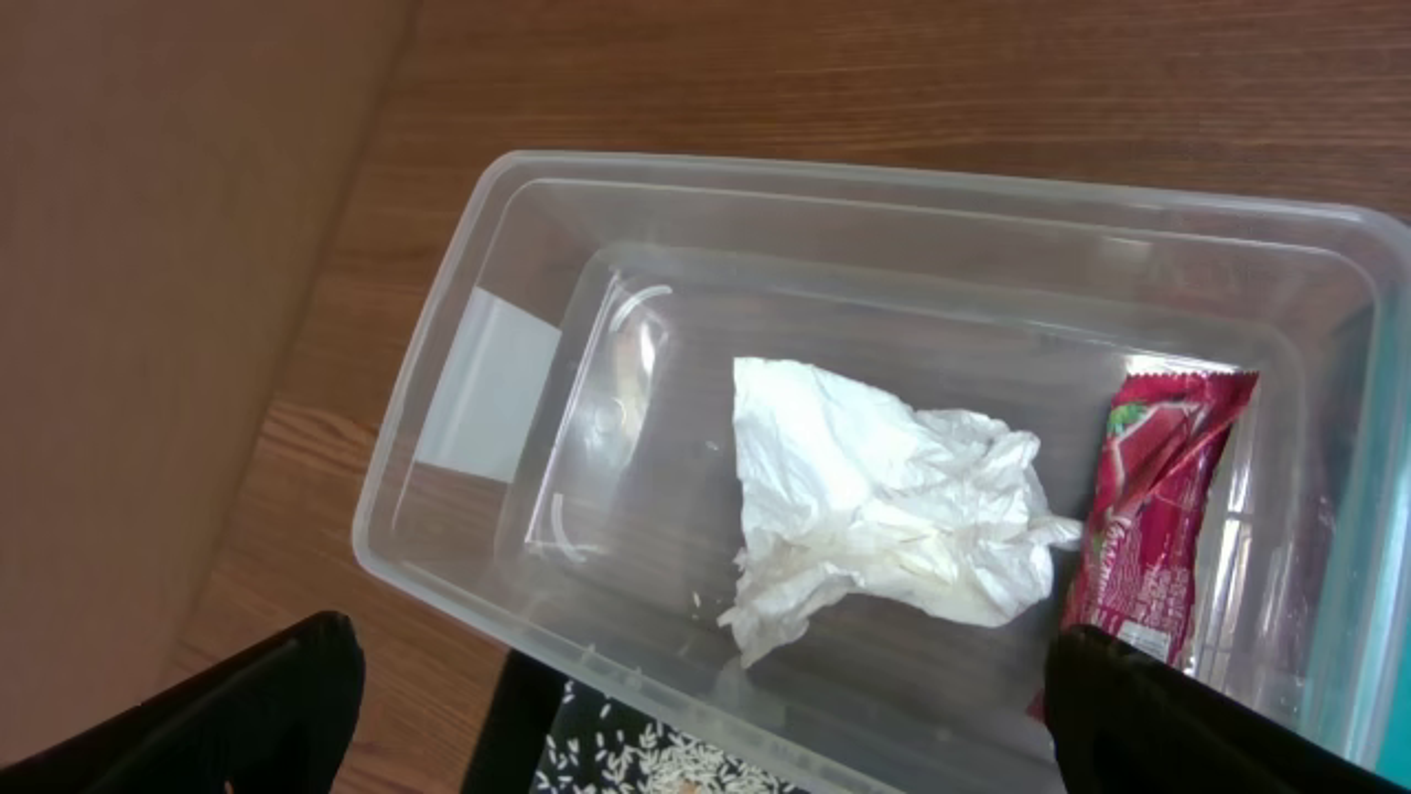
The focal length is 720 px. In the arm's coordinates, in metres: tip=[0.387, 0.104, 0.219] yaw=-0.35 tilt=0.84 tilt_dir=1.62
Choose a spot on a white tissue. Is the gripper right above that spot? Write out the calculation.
White tissue: at (894, 510)
Where the gripper would land: (919, 633)
Error right in the image ≈ -0.002 m
Error up in the image ≈ 0.045 m
Image right, in the arm's axes = (cos(yaw), sin(yaw)) = (cos(-0.35), sin(-0.35)) = (0.939, -0.343)
Image up, in the arm's axes = (-sin(yaw), cos(yaw)) = (0.343, 0.939)
Move = error right × image right + error up × image up = -0.002 × (0.939, -0.343) + 0.045 × (0.343, 0.939) = (0.014, 0.043) m
New position = tip + move = (0.387, 0.104) + (0.014, 0.043) = (0.401, 0.147) m
Distance to move = √(0.014² + 0.043²) = 0.045 m
Lined up (within 0.02 m)? 0.045 ≥ 0.02, so no
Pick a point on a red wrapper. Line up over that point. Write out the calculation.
Red wrapper: at (1173, 415)
Where the gripper would land: (919, 633)
Error right in the image ≈ 0.097 m
Error up in the image ≈ 0.075 m
Image right, in the arm's axes = (cos(yaw), sin(yaw)) = (cos(-0.35), sin(-0.35)) = (0.939, -0.343)
Image up, in the arm's axes = (-sin(yaw), cos(yaw)) = (0.343, 0.939)
Move = error right × image right + error up × image up = 0.097 × (0.939, -0.343) + 0.075 × (0.343, 0.939) = (0.117, 0.037) m
New position = tip + move = (0.387, 0.104) + (0.117, 0.037) = (0.504, 0.141) m
Distance to move = √(0.117² + 0.037²) = 0.123 m
Already lined up (within 0.02 m)? 0.123 ≥ 0.02, so no
